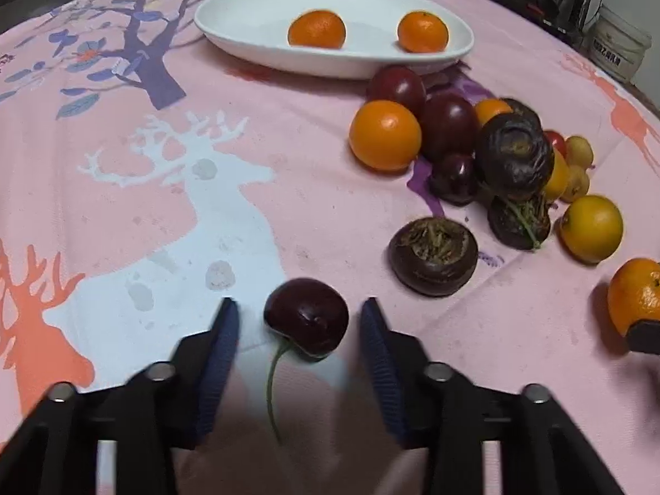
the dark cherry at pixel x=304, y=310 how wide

That'd be about 2.8 cm.

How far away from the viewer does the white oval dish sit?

Looks like 29.9 cm.

